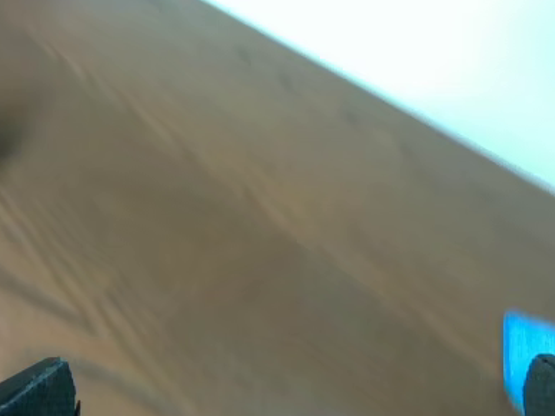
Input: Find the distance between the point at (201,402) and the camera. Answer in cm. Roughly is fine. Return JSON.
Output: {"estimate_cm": 28}
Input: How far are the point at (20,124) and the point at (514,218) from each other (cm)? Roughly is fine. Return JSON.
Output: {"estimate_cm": 52}
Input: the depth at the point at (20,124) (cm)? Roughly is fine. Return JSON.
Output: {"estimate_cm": 45}
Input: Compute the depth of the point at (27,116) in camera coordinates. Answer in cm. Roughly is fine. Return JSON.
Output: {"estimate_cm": 46}
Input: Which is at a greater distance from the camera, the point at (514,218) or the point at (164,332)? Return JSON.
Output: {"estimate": "point at (514,218)"}
